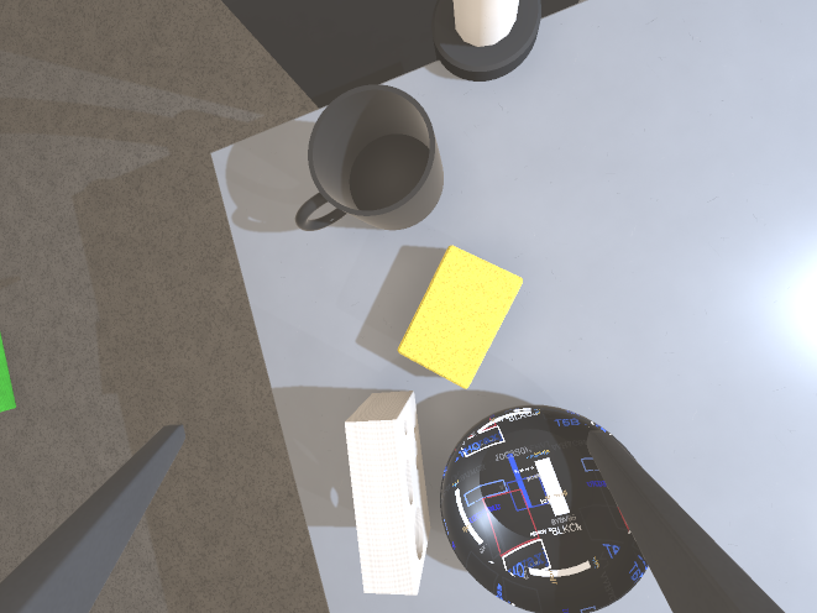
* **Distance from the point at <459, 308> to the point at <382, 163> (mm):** 151 millimeters
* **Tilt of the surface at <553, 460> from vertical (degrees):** 90°
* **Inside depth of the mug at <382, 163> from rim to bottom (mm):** 84 millimeters
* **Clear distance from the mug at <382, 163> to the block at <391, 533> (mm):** 145 millimeters
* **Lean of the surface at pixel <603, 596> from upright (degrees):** 7°
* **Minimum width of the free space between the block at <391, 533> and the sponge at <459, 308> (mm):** 32 millimeters
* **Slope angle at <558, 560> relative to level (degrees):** 38°
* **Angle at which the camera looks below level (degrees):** 80°
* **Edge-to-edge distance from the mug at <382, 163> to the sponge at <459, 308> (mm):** 37 millimeters
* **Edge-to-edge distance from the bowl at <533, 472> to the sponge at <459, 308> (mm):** 26 millimeters
